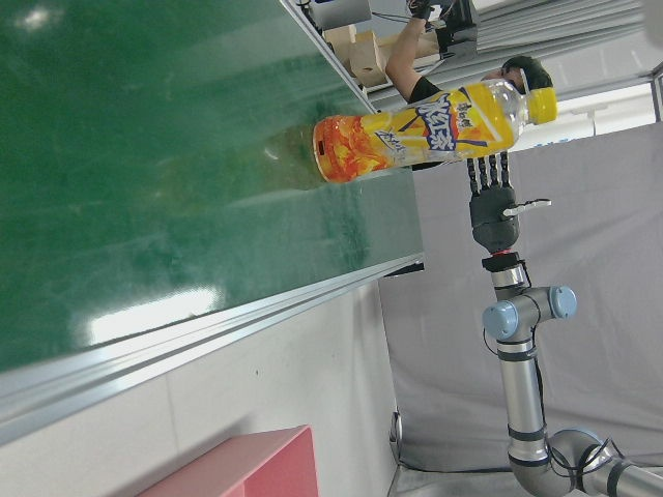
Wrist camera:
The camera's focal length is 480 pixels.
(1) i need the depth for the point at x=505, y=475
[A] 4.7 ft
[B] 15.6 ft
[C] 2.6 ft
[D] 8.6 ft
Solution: A
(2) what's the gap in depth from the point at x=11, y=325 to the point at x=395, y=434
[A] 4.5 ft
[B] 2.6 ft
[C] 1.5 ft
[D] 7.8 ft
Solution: A
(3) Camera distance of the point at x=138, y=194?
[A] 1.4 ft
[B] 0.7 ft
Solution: B
